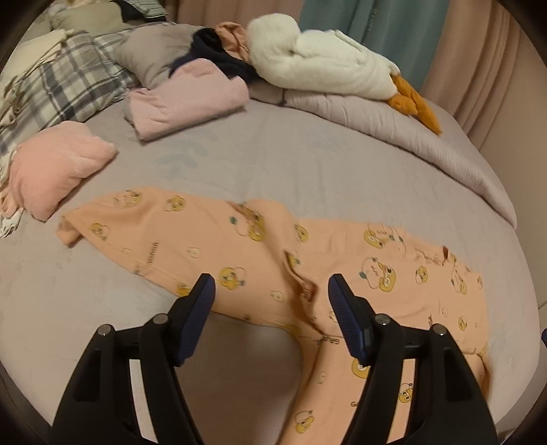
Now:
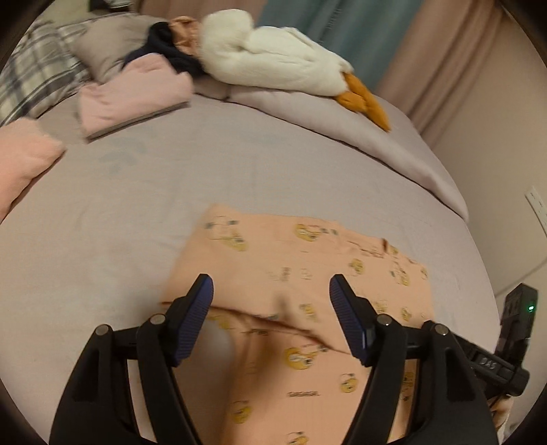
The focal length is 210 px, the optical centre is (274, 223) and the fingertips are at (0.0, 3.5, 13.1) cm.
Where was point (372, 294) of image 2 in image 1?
[434, 303]
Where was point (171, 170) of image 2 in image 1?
[236, 173]
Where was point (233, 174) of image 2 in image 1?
[301, 178]
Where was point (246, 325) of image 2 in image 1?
[318, 332]
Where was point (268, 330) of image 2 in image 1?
[340, 338]
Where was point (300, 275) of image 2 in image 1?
[369, 282]
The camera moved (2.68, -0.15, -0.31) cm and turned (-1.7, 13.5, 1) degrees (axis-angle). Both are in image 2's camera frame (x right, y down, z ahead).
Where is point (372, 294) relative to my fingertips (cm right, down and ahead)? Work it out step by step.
Match in image 1: (434, 303)
Lens distortion: too large to triangulate
Depth by eye ≈ 25.4 cm
Right of the camera ≈ 13.5 cm
Down from the camera ≈ 9.7 cm
Offset = (right, down, depth) - fingertips = (13.5, 9.7, 25.4) - (0.0, 3.5, 13.1) = (13.5, 6.2, 12.3) cm
Would closing now pinch that exact spot? no
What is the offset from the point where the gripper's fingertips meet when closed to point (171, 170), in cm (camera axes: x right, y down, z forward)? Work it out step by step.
Match in image 1: (236, 173)
Lens distortion: too large to triangulate
Depth by eye ≈ 27.0 cm
Right of the camera ≈ -14.9 cm
Down from the camera ≈ -7.7 cm
Offset = (right, down, depth) - fingertips = (-14.9, -7.7, 27.0) - (0.0, 3.5, 13.1) = (-14.9, -11.2, 13.9) cm
Would closing now pinch that exact spot? no
